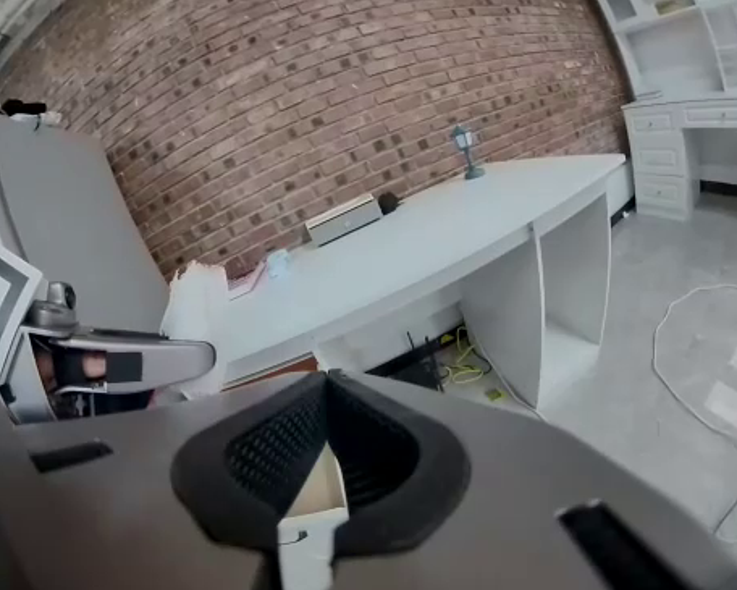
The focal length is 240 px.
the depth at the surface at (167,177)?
657 millimeters
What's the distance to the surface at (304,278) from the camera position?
559 millimeters
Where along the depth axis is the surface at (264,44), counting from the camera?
560 millimeters
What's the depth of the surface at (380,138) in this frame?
824 millimeters
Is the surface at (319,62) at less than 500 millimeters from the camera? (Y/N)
N
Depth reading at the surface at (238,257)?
857 millimeters
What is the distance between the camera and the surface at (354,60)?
676 millimeters
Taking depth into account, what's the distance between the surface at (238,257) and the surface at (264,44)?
849 millimeters
